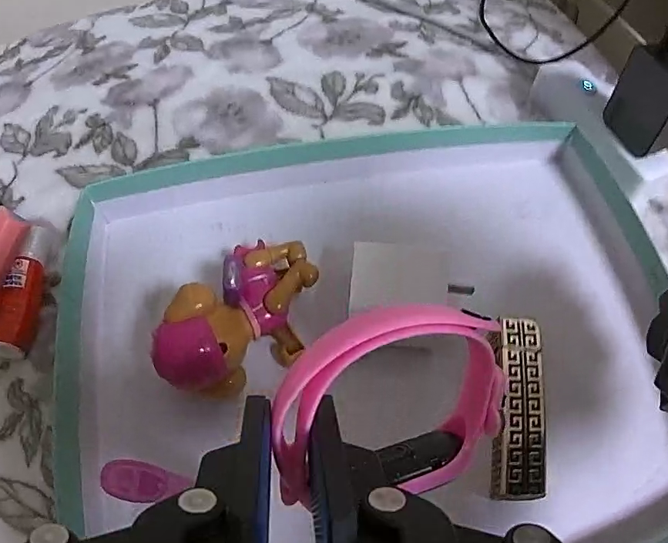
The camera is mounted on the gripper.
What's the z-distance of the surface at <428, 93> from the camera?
approximately 309 mm
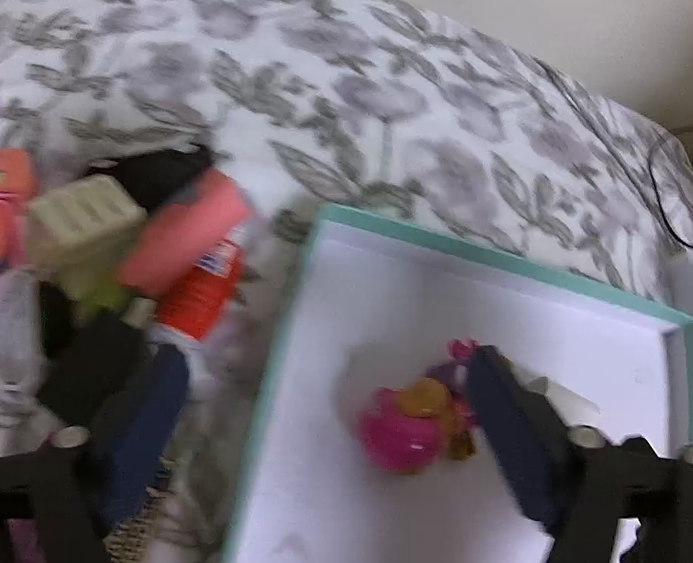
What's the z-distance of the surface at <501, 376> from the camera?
approximately 102 mm
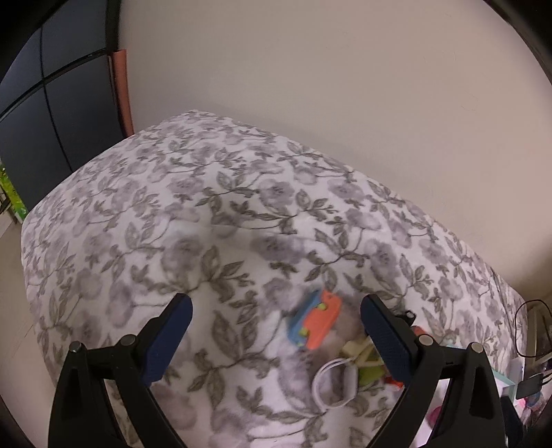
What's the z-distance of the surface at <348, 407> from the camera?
approximately 170 mm
